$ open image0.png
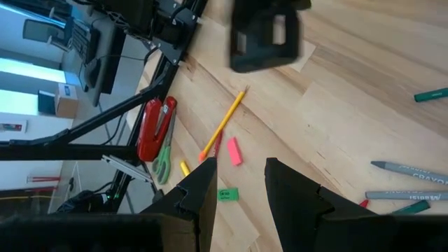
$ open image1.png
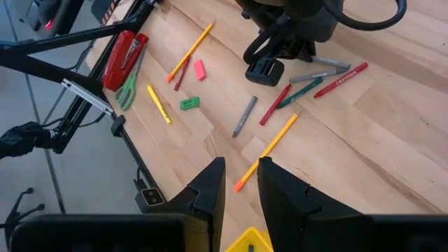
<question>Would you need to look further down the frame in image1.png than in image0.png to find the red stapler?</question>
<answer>no</answer>
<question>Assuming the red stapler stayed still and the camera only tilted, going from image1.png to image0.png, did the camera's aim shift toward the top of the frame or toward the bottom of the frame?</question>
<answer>toward the top of the frame</answer>
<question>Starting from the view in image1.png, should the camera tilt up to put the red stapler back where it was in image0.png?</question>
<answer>yes</answer>
